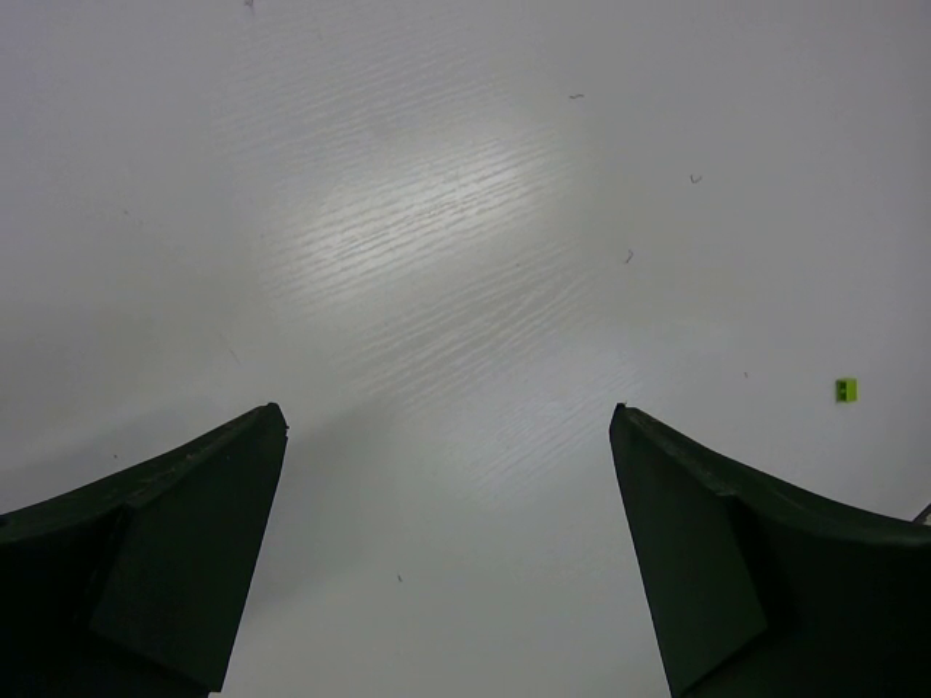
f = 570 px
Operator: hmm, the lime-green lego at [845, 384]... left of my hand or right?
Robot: Right, as far as I can tell.
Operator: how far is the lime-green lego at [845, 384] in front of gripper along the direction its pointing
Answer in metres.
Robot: 0.148 metres.
